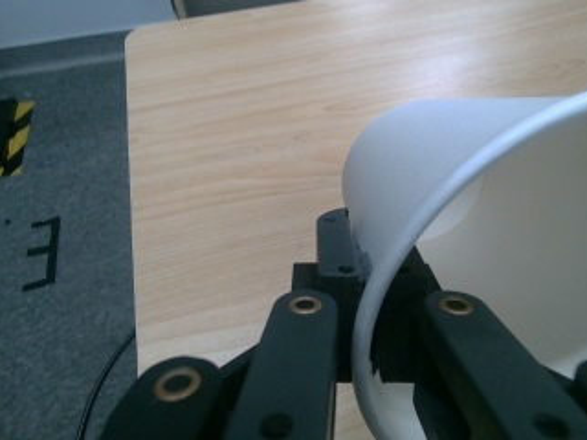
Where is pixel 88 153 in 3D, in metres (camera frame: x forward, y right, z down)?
(1.232, -0.616, -0.203)

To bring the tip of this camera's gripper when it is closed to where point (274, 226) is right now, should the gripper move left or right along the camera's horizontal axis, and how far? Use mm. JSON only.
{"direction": "left", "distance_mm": 28}

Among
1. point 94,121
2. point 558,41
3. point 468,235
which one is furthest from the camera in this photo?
point 94,121

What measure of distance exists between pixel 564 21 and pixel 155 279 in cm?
47.0

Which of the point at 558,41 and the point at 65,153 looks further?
the point at 65,153

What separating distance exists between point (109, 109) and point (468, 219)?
1.393 m

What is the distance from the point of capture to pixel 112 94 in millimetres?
1378

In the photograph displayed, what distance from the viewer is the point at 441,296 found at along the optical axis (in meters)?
0.075

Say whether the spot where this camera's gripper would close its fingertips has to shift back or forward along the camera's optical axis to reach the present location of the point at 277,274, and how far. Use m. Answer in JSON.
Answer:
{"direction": "forward", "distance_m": 0.137}

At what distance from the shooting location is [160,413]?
0.054 m

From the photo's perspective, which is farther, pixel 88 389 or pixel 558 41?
pixel 88 389

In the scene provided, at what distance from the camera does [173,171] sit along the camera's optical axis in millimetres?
305

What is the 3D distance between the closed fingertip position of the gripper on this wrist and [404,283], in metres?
0.035

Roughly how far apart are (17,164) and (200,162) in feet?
3.866

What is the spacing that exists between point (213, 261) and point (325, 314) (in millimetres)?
196

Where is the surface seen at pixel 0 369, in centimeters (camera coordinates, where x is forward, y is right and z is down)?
(90.7, -64.4, 33.0)

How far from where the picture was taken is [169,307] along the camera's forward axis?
0.241m

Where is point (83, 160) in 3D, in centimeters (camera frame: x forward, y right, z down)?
(121.7, -62.4, -17.8)

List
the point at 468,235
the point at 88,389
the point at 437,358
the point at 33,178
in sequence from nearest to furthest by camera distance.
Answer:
the point at 437,358
the point at 468,235
the point at 88,389
the point at 33,178

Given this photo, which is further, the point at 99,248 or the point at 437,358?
the point at 99,248

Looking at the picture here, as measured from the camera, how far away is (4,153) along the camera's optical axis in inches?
47.90

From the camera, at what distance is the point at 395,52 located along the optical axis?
380 millimetres

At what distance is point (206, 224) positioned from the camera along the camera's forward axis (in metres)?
0.274

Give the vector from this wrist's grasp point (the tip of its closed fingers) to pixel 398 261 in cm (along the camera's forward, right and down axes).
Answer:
(-4.0, 0.4, 0.0)

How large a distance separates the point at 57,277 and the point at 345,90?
95.0 centimetres

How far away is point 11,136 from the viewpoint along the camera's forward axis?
1.266m

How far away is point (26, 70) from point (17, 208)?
0.600 metres
